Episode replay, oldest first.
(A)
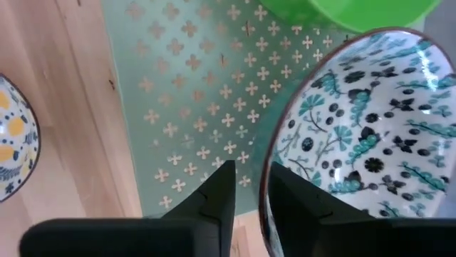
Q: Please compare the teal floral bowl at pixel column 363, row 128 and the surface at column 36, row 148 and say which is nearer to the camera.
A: The teal floral bowl at pixel column 363, row 128.
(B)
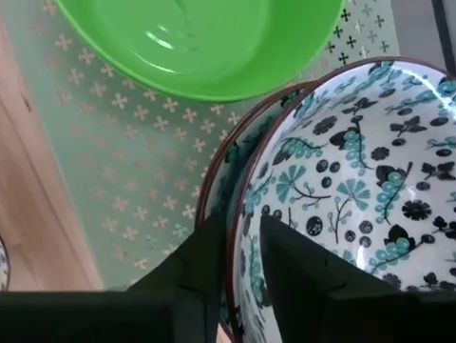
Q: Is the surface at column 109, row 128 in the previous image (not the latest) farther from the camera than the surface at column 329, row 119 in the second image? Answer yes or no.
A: Yes.
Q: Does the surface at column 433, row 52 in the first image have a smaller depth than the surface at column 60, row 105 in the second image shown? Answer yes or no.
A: Yes.
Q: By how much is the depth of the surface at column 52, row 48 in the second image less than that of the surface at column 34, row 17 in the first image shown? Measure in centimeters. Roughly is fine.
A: 6 cm.
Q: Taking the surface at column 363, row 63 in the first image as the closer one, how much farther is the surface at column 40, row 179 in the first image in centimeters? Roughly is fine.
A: 10 cm.
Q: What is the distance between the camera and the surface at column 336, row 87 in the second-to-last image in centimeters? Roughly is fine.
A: 13 cm.
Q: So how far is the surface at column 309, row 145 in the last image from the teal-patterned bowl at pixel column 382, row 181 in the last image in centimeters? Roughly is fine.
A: 5 cm.
